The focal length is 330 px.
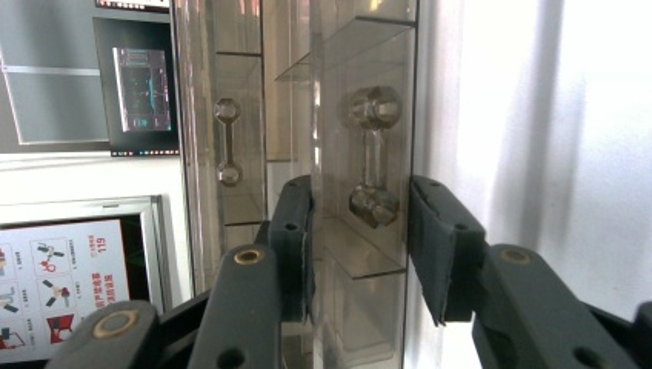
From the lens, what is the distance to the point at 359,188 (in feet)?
0.296

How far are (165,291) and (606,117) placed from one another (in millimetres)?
1430

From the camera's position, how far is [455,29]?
0.425 feet

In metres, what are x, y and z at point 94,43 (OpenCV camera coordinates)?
(-1.023, -0.623, 1.467)

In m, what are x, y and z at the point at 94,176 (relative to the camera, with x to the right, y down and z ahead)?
(-0.923, -0.031, 1.325)

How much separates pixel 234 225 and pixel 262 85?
57mm

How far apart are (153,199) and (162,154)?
1.388 ft

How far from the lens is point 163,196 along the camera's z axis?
1.215 m

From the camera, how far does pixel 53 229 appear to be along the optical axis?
112.1cm

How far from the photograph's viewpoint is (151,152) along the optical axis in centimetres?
156.5

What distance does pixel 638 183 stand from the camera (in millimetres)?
77

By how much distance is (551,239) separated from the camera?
98mm

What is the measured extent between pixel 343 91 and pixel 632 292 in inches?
3.37

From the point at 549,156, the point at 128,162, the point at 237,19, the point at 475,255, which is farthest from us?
the point at 128,162

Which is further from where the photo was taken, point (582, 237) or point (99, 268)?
point (99, 268)

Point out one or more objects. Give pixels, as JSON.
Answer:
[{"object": "clear dumbbell-shaped drawer handle", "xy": [372, 154]}]

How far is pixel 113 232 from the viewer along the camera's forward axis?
3.847 ft
